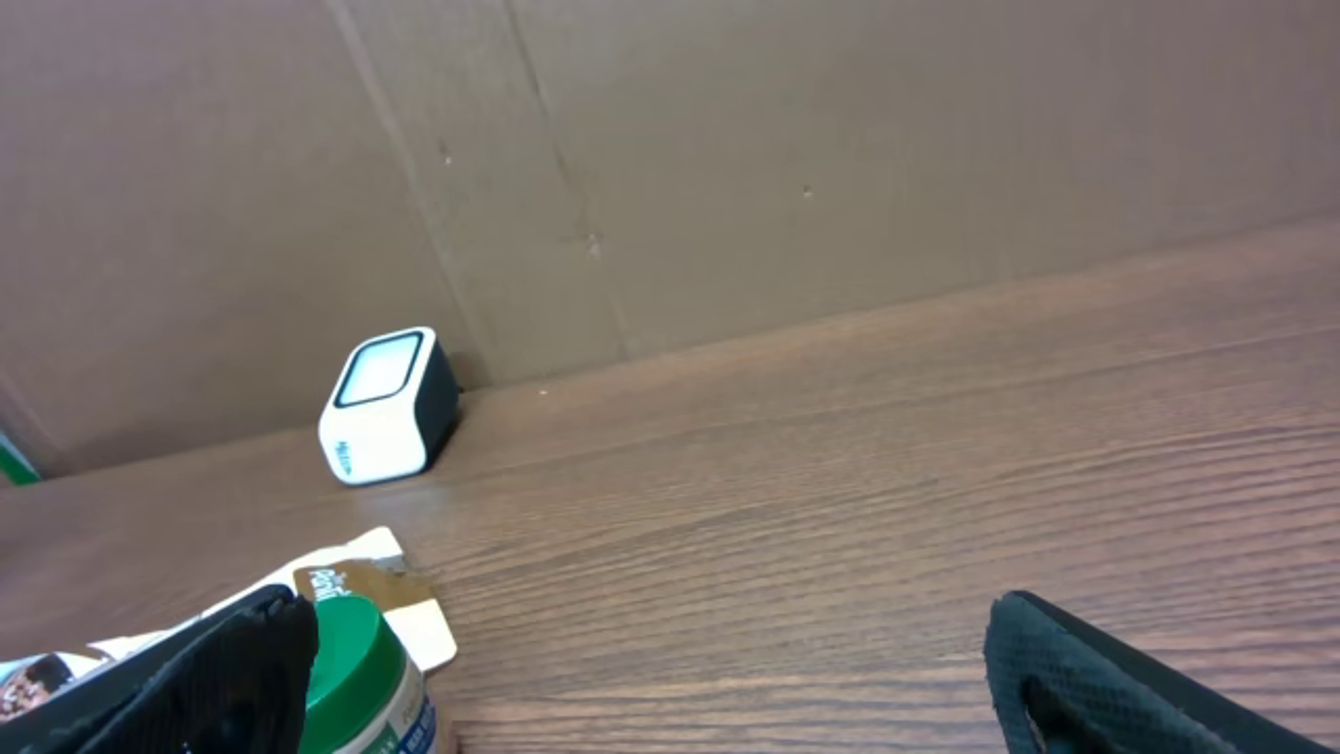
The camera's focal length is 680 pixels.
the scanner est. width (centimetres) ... 12.3
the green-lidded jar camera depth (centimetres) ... 25.4
